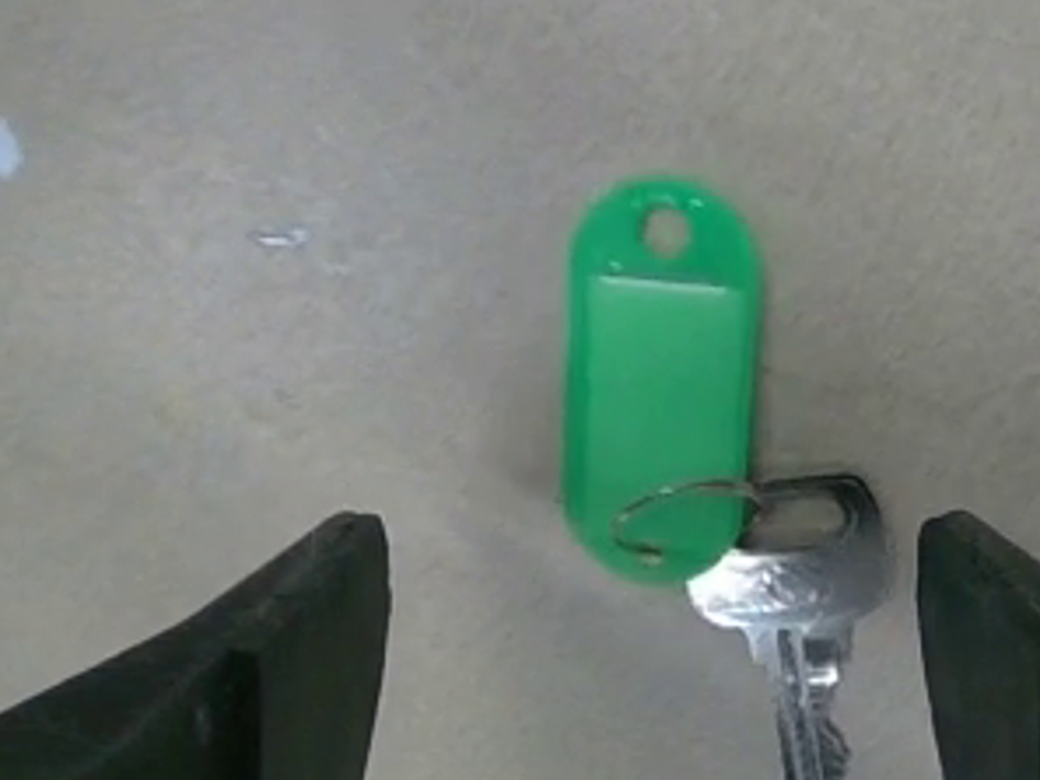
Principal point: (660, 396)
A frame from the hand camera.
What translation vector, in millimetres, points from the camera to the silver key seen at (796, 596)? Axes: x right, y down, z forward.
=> (17, 24, 168)
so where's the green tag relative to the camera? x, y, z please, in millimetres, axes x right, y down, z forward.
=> (0, -15, 156)
